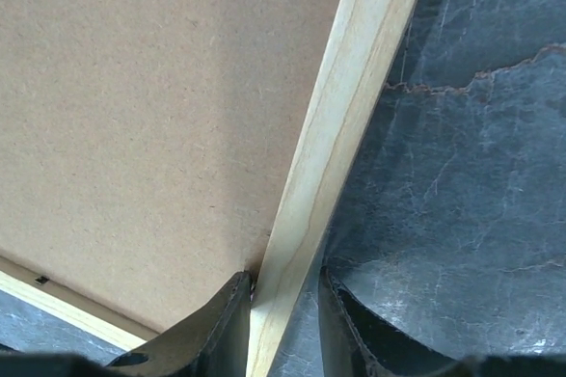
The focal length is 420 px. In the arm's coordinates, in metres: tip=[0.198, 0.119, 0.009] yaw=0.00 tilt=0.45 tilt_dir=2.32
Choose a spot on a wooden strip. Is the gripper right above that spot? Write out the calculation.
Wooden strip: at (368, 21)
Where the gripper would land: (284, 279)
Offset right in the picture ≈ 0.022 m
Offset up in the picture ≈ 0.084 m
Picture right, in the arm's axes = (cos(yaw), sin(yaw)) = (cos(0.00), sin(0.00)) = (1.000, 0.000)
Picture up, in the arm's axes = (-sin(yaw), cos(yaw)) = (0.000, 1.000)
Move = offset right × picture right + offset up × picture up = 0.022 × (1.000, 0.000) + 0.084 × (0.000, 1.000) = (0.022, 0.084) m
Target = tip + move = (0.198, 0.119) + (0.022, 0.084) = (0.220, 0.203) m
Distance to move = √(0.022² + 0.084²) = 0.087 m
Lined up (within 0.02 m)? 0.087 ≥ 0.02, so no
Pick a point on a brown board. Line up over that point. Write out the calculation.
Brown board: at (94, 120)
Where the gripper would land: (284, 279)
Offset right in the picture ≈ -0.068 m
Offset up in the picture ≈ 0.052 m
Picture right, in the arm's axes = (cos(yaw), sin(yaw)) = (cos(0.00), sin(0.00)) = (1.000, 0.000)
Picture up, in the arm's axes = (-sin(yaw), cos(yaw)) = (0.000, 1.000)
Move = offset right × picture right + offset up × picture up = -0.068 × (1.000, 0.000) + 0.052 × (0.000, 1.000) = (-0.068, 0.052) m
Target = tip + move = (0.198, 0.119) + (-0.068, 0.052) = (0.130, 0.171) m
Distance to move = √((-0.068)² + 0.052²) = 0.086 m
Lined up already (within 0.02 m)? 0.086 ≥ 0.02, so no
